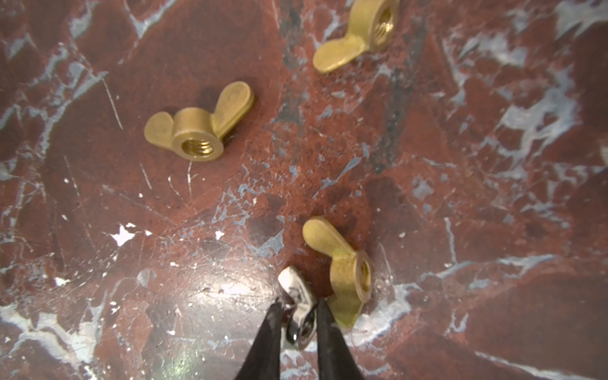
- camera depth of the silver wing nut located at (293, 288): 10 centimeters
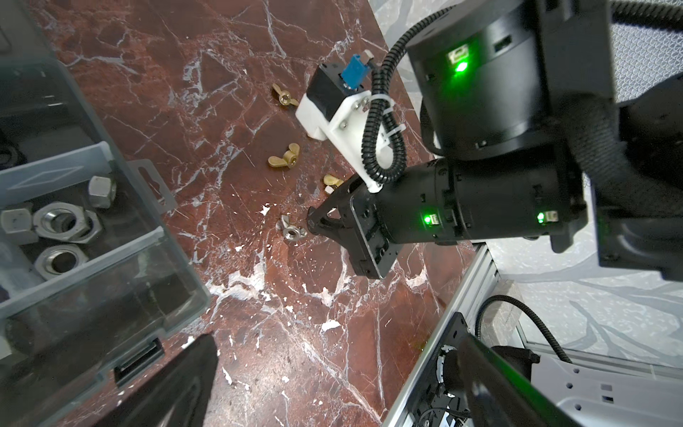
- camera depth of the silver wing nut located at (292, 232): 29 centimeters
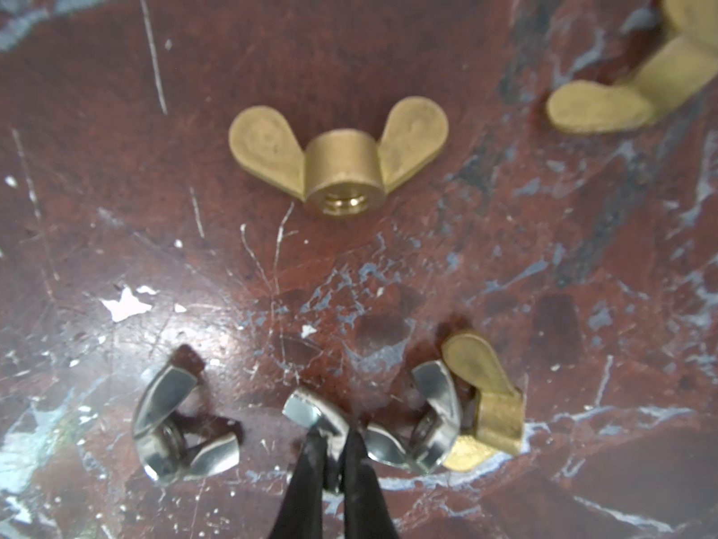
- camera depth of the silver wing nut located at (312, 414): 9 centimeters
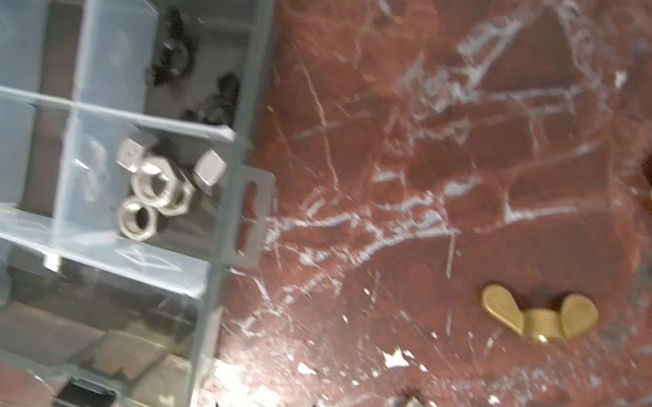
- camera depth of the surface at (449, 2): 20 centimeters
